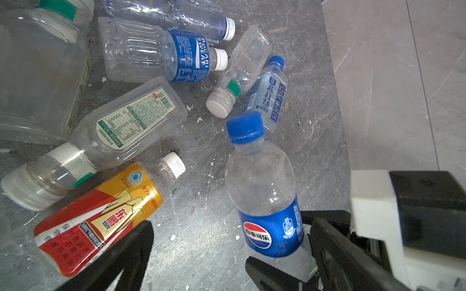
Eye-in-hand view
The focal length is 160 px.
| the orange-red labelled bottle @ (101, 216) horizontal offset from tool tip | 0.120 meters left |
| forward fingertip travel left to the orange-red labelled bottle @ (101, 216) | 0.044 meters |
